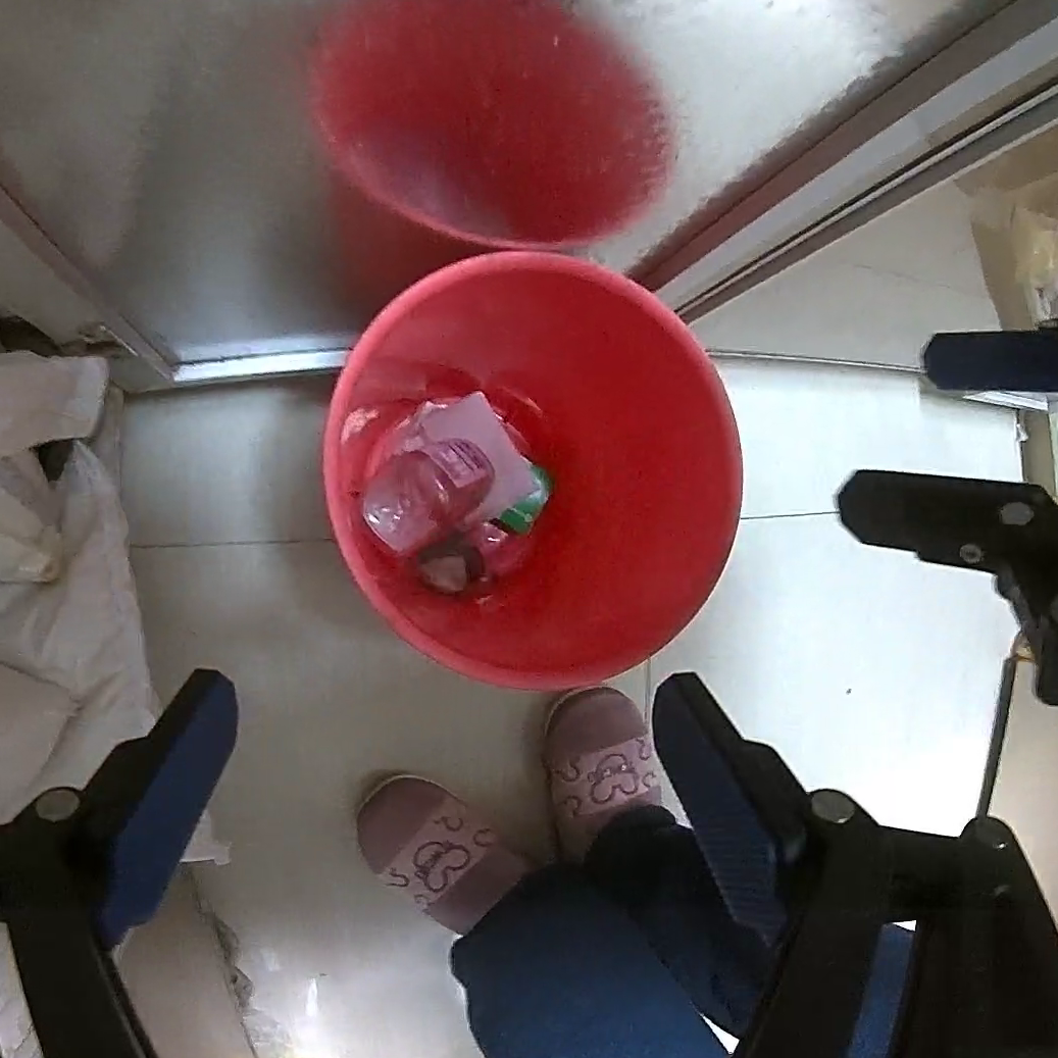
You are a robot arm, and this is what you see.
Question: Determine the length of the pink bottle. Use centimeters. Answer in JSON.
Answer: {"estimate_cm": 8.7}

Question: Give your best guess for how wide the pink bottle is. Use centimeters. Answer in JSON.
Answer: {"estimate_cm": 5.9}

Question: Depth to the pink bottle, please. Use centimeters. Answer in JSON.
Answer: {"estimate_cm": 40.0}

